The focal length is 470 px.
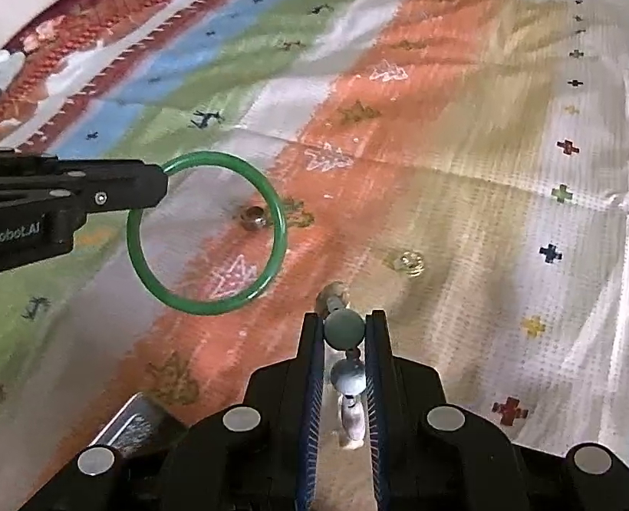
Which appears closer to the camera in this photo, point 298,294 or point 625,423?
point 625,423

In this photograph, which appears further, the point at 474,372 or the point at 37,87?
the point at 37,87

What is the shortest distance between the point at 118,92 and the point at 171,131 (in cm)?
14.9

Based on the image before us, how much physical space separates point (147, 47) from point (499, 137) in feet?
1.637

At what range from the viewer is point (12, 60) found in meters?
0.639

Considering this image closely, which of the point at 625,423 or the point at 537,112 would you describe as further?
the point at 537,112

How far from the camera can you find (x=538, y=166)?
34.0 cm

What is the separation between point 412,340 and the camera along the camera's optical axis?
0.276 m

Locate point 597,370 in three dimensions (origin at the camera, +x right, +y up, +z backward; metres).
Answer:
(0.165, -0.072, -0.238)

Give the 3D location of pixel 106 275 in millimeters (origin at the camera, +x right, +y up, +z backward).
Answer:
(-160, -17, -338)

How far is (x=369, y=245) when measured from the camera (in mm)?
327

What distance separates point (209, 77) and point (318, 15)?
6.94 inches

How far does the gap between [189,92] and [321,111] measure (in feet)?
0.546

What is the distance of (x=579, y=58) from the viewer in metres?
0.427

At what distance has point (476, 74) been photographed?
43.6 centimetres

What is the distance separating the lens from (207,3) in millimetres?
667

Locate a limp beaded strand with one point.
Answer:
(344, 368)

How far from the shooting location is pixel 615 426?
0.701 ft
